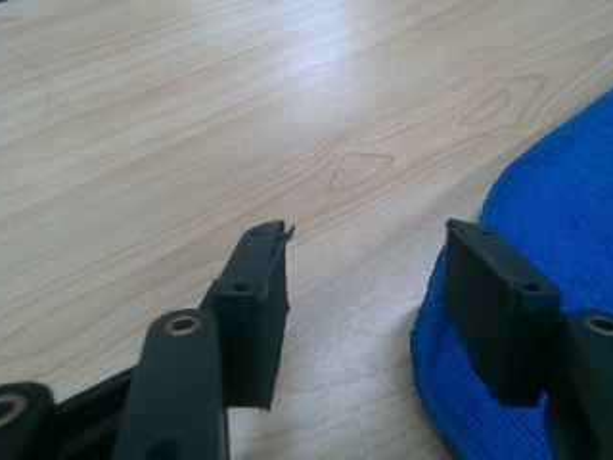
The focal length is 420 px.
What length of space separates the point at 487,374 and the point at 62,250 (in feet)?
0.445

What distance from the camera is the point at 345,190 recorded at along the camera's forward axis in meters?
0.159

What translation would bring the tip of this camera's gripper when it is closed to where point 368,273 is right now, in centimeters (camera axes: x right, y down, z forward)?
(0.7, 0.7, 2.8)

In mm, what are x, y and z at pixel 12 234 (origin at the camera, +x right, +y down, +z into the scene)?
(-101, 2, 146)

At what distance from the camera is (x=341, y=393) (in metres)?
0.121

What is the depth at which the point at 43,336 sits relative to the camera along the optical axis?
0.419 ft

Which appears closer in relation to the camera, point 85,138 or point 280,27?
point 85,138

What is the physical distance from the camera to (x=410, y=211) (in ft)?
0.507

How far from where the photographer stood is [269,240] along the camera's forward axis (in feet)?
0.310

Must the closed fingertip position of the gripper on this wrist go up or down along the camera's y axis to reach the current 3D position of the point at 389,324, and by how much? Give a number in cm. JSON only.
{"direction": "down", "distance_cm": 2.3}

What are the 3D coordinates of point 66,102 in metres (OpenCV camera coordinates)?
(-0.102, -0.054, 0.180)

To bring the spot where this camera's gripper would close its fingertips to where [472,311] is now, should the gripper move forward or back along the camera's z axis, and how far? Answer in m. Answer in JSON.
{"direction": "back", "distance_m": 0.029}

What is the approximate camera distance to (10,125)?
0.172m

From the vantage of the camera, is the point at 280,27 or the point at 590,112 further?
the point at 280,27

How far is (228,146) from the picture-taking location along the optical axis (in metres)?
0.169

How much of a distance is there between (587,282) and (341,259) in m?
0.074

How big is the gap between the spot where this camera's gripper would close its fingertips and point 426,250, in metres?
0.044

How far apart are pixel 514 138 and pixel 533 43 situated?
76 millimetres

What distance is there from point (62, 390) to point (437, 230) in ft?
0.424

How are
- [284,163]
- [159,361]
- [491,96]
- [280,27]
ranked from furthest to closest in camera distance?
[280,27] > [491,96] > [284,163] > [159,361]

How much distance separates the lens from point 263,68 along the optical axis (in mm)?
195

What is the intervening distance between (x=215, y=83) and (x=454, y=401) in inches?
6.30

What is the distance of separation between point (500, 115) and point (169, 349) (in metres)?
0.175

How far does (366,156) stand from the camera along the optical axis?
0.552 feet

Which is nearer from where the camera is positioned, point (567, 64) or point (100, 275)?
point (100, 275)

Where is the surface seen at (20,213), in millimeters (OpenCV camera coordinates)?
(-101, -6, 150)

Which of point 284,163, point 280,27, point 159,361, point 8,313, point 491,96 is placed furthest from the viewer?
point 280,27
